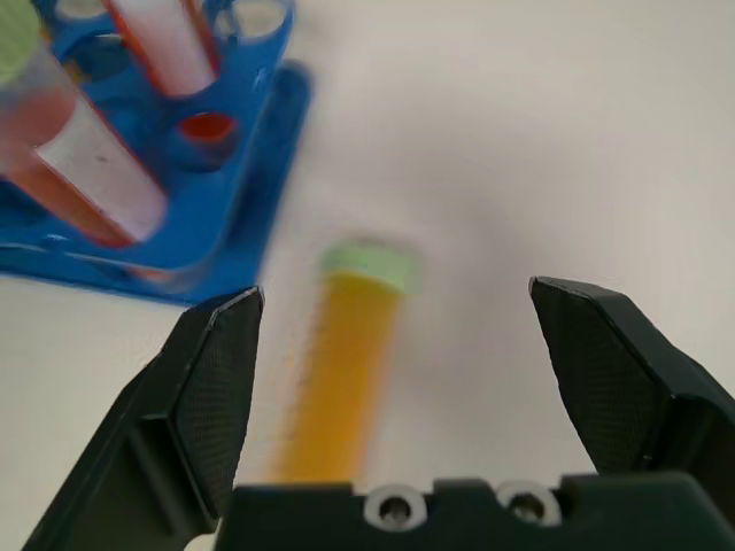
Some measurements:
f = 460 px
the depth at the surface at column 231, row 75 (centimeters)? 18.5 centimeters
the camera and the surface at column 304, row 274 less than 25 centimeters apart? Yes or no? yes
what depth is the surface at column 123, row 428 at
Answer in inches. 2.3 inches
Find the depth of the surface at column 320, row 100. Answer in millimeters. 226 millimeters
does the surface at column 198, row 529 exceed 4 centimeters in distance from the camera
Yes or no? yes
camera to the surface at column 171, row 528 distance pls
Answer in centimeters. 6.6 centimeters
